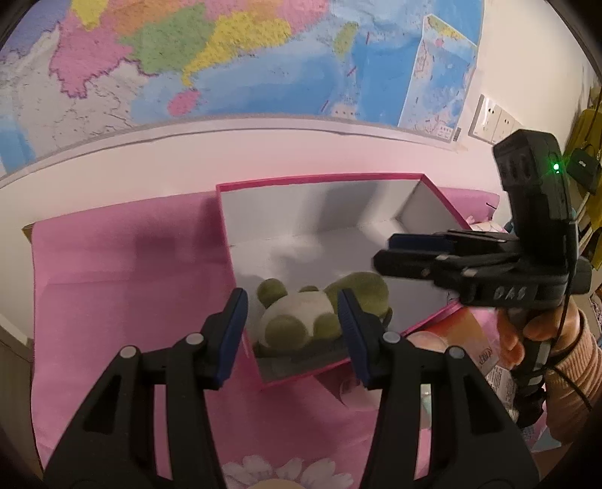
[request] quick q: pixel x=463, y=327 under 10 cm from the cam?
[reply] Nope
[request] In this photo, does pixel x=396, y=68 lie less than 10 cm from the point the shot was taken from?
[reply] Nope
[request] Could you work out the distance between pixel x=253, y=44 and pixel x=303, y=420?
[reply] 34.7 cm
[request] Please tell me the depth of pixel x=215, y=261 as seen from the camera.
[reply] 27.3 cm
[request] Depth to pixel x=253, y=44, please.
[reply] 15.8 cm
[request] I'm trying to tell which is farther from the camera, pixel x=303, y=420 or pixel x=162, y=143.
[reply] Pixel x=162, y=143
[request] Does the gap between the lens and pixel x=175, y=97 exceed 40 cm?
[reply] Nope
